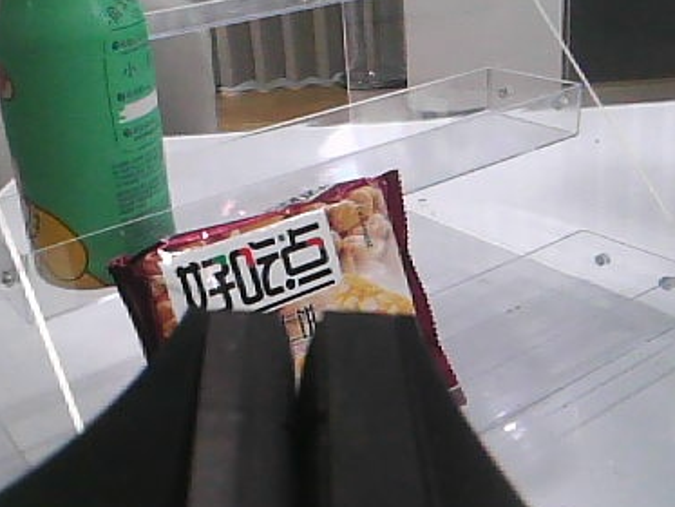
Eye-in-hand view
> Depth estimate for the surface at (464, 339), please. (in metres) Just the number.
0.527
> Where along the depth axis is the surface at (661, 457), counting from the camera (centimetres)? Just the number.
42.1
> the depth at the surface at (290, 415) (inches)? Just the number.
3.8
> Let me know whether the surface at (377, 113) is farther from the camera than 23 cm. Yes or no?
Yes.
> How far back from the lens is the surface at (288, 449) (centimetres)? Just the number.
8.9
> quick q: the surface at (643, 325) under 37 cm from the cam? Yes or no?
No.
